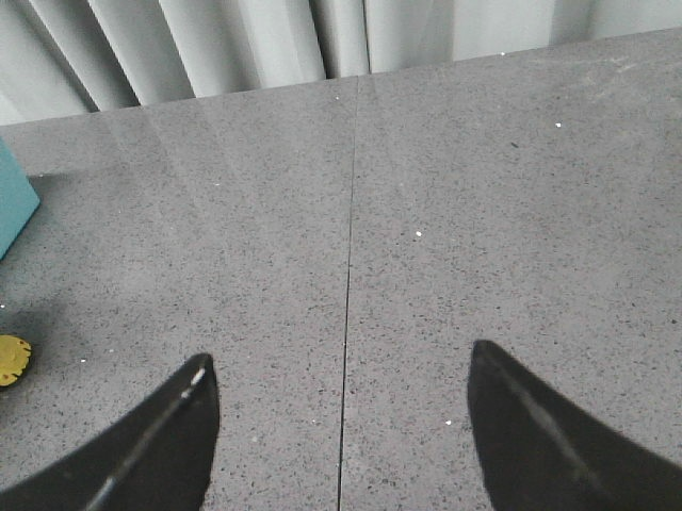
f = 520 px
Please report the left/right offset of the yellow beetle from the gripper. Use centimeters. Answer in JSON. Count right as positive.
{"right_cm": -26.8}
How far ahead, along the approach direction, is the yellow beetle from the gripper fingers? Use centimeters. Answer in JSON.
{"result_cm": 27.4}
